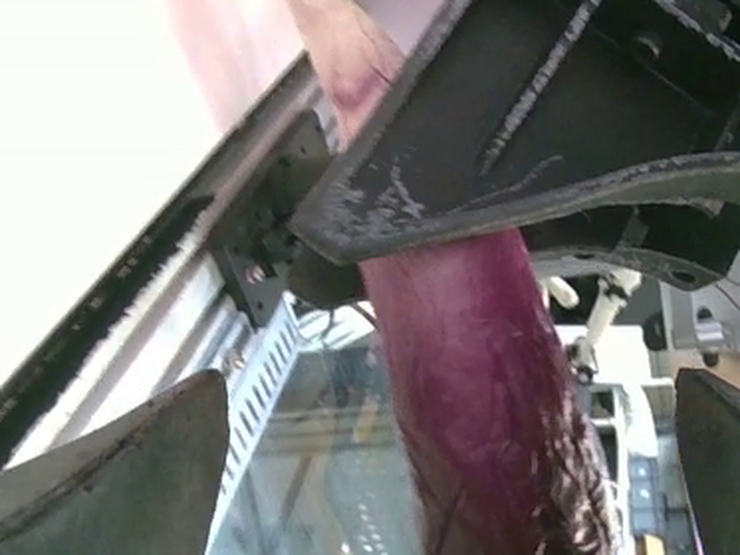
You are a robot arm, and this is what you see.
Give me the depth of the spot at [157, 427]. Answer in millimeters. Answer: Roughly 117 millimeters
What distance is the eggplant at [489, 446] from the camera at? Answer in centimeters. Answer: Roughly 14.8 centimeters
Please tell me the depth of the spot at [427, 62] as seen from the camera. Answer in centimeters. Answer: Roughly 15.3 centimeters
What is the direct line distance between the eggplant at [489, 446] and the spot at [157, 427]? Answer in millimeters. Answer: Roughly 63 millimeters
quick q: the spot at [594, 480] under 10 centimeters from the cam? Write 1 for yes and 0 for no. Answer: 0
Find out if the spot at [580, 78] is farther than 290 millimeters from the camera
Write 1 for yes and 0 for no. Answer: 0
